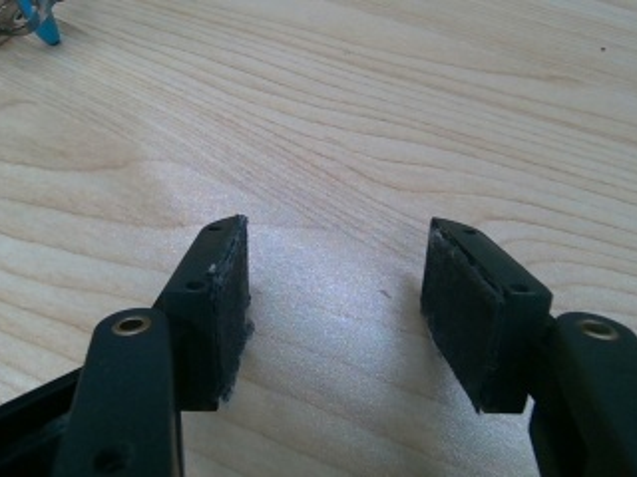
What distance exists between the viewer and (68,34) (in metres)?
0.158

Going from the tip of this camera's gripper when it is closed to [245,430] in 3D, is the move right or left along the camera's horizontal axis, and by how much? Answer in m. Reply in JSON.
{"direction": "left", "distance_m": 0.020}

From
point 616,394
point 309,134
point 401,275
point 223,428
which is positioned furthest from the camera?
point 309,134

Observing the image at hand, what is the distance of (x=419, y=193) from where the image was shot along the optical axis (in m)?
0.128

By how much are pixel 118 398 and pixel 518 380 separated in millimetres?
61

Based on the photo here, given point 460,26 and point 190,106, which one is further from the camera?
point 460,26

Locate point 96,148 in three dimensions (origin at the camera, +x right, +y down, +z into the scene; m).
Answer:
(-0.069, -0.028, 0.132)

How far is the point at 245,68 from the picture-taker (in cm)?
15.2

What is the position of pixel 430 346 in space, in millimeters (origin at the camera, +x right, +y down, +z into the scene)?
(27, 26, 106)

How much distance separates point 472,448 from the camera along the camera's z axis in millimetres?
95

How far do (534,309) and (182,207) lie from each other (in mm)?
93

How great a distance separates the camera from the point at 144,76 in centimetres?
14.8

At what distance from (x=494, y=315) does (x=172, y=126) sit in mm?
112

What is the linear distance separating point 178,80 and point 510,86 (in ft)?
0.379

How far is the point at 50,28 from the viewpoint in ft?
0.487

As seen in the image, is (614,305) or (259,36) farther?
(259,36)

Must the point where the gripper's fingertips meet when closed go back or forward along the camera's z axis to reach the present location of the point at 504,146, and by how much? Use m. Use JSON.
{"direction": "forward", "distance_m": 0.026}

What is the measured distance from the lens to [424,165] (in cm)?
13.3

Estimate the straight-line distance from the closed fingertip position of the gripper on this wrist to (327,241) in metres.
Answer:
0.008

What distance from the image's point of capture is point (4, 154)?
0.424 ft

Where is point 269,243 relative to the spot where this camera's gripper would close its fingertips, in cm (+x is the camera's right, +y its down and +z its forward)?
(-1.8, -0.5, 0.5)

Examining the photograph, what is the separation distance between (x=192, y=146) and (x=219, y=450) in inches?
3.43

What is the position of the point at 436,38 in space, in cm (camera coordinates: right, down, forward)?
(4.4, -7.5, 16.4)

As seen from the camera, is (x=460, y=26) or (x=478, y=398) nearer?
(x=478, y=398)

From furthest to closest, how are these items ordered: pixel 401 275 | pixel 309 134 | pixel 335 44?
pixel 335 44
pixel 309 134
pixel 401 275

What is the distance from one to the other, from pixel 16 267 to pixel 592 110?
0.601ft

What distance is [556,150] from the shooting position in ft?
0.455
